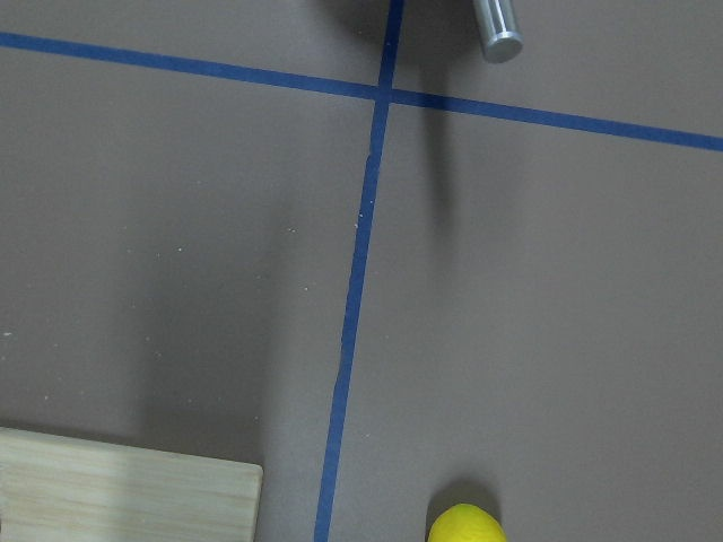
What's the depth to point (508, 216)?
36.5 cm
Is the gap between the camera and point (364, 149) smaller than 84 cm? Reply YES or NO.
YES
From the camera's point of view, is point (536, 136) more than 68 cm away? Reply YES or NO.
NO
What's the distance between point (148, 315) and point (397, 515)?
21.8 cm
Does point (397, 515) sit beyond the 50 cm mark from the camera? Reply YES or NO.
NO
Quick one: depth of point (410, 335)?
36.0 cm
